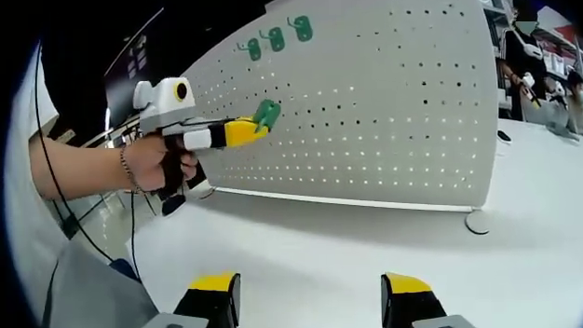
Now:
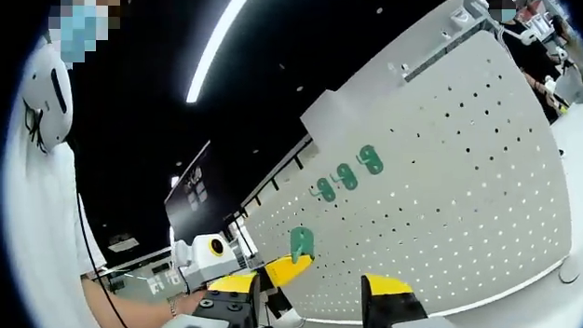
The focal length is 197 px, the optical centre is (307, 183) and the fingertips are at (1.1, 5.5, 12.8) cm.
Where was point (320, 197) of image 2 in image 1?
[247, 54]
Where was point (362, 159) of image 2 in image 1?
[293, 23]
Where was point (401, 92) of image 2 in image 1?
out of view
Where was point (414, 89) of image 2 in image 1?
out of view
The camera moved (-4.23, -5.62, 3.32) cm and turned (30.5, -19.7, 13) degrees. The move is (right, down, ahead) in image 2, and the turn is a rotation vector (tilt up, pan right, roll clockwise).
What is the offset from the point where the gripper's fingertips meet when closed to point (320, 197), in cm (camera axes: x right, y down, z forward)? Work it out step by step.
In image 1: (247, 54)
Lens distortion: too large to triangulate
Depth ≈ 36.0 cm
Right of the camera = (x - centre x) · depth / focal length = (320 - 307) · 36.0 / 197 = 2.4 cm
Down from the camera = (y - centre y) · depth / focal length = (197 - 183) · 36.0 / 197 = 2.6 cm
From the fingertips = (right, down, depth) - fingertips = (2.4, 2.6, 36.0) - (1.1, 5.5, 12.8) = (1.3, -2.9, 23.2) cm
Between the fingers? no
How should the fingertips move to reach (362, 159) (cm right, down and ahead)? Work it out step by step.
In image 1: (293, 23)
Lens distortion: too large to triangulate
Depth ≈ 29.0 cm
Right of the camera ≈ 8.4 cm
Down from the camera ≈ -3.6 cm
From the fingertips = (right, down, depth) - fingertips = (8.4, -3.6, 29.0) - (1.1, 5.5, 12.8) = (7.3, -9.1, 16.2) cm
Between the fingers? no
